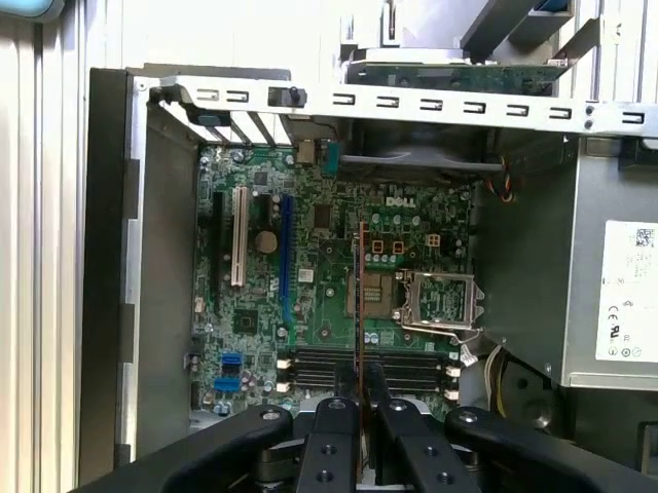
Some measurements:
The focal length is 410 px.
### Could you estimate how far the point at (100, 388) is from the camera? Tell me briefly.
21 centimeters from the camera.

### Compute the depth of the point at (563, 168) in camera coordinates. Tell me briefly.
Somewhere near 23 centimeters.

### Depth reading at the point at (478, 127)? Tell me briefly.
I'd say 22 centimeters.

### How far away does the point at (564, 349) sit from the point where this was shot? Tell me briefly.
Approximately 23 centimeters.

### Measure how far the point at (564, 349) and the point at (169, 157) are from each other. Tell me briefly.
29 centimeters or so.

